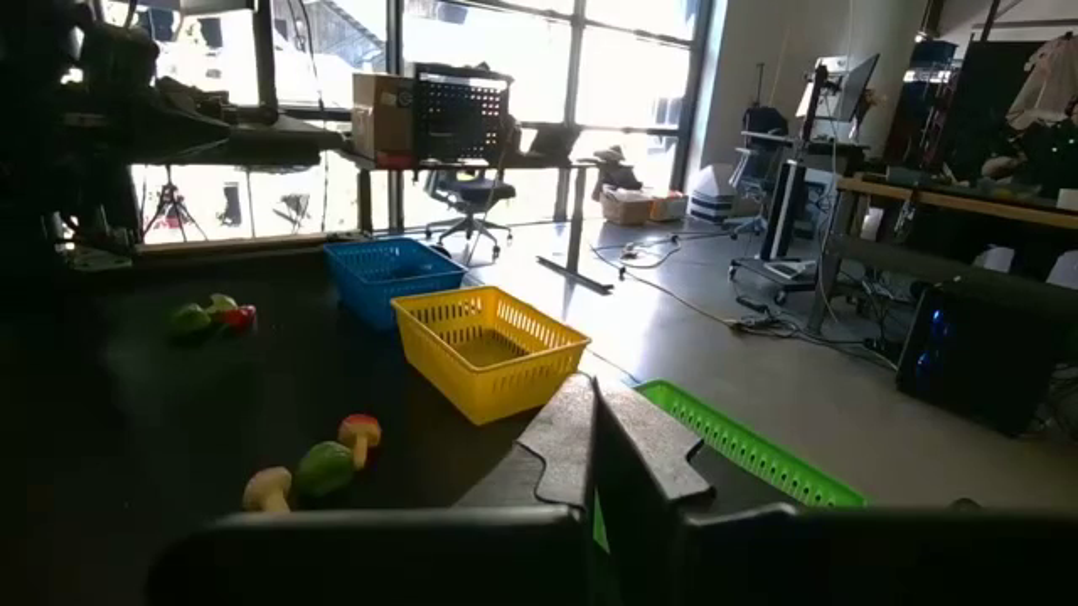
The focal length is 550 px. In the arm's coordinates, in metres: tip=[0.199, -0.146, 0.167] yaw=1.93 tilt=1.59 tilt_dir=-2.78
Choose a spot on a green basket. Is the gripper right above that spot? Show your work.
Green basket: pixel (750, 451)
Going straight down, the gripper lands: below the picture
Error right in the picture ≈ 0.127 m
Error up in the picture ≈ 0.191 m
Picture right, in the arm's axes = (cos(yaw), sin(yaw)) = (cos(1.93), sin(1.93)) = (-0.352, 0.936)
Picture up, in the arm's axes = (-sin(yaw), cos(yaw)) = (-0.936, -0.352)
Move = error right × picture right + error up × picture up = 0.127 × (-0.352, 0.936) + 0.191 × (-0.936, -0.352) = (-0.223, 0.052) m
Target = tip + move = (0.199, -0.146) + (-0.223, 0.052) = (-0.024, -0.094) m
Distance to move = √((-0.223)² + 0.052²) = 0.229 m
Lined up (within 0.02 m)? 0.229 ≥ 0.02, so no
